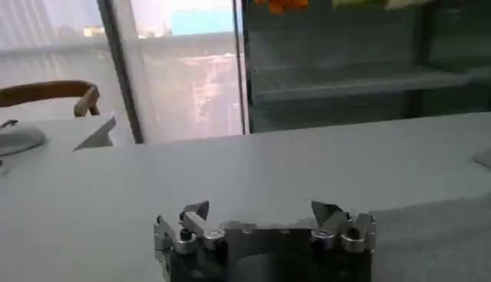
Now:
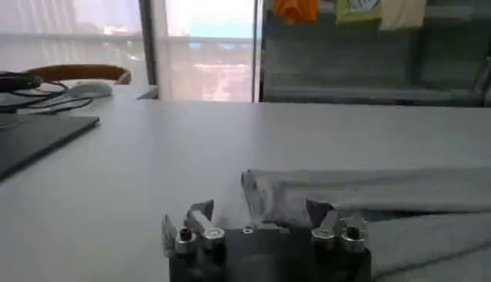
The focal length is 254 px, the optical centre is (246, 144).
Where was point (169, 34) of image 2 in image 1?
[140, 36]
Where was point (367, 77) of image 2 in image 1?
[369, 63]
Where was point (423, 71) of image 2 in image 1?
[433, 51]
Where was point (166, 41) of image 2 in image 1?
[137, 45]
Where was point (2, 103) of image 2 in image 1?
out of view
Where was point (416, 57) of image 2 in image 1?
[422, 36]
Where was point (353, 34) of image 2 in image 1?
[349, 15]
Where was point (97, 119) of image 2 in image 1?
out of view
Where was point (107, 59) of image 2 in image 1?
[71, 72]
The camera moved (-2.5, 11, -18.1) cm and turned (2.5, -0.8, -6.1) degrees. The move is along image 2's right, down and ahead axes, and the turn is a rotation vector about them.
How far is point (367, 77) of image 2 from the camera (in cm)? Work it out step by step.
In image 1: (369, 63)
Lens distortion: small
Without the rotation = (369, 63) rotated by (-2.5, 0.8, 6.1) degrees = (379, 88)
Shift in x = 379 − 367 = 12 px
Pixels from centre = 379 − 246 = 133 px
Depth = (focal length × move right − pixels from centre × move ahead) / shift = (254 × (-2.5) − 133 × (-18.1)) / 12 = (-635 − (-2407.3)) / 12 = 1772.3 / 12 = 147.7 cm
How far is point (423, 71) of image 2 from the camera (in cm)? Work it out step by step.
In image 1: (433, 51)
Lens distortion: small
Without the rotation = (433, 51) rotated by (-2.5, 0.8, 6.1) degrees = (444, 83)
Shift in x = 444 − 423 = 21 px
Pixels from centre = 444 − 246 = 198 px
Depth = (focal length × move right − pixels from centre × move ahead) / shift = (254 × (-2.5) − 198 × (-18.1)) / 21 = (-635 − (-3583.8)) / 21 = 2948.8 / 21 = 140.4 cm
